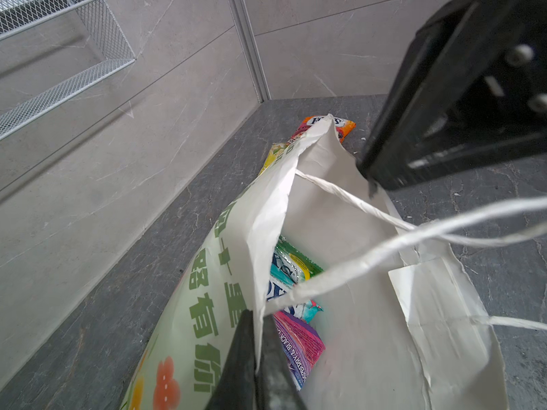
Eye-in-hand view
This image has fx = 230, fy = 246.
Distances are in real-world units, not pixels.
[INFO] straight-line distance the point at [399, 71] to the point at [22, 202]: 56 centimeters
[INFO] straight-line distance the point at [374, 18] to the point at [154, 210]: 70 centimeters
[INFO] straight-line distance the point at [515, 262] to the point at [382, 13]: 55 centimeters
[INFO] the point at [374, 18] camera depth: 56 centimeters
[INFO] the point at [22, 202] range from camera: 36 centimeters
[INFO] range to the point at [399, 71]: 13 centimeters
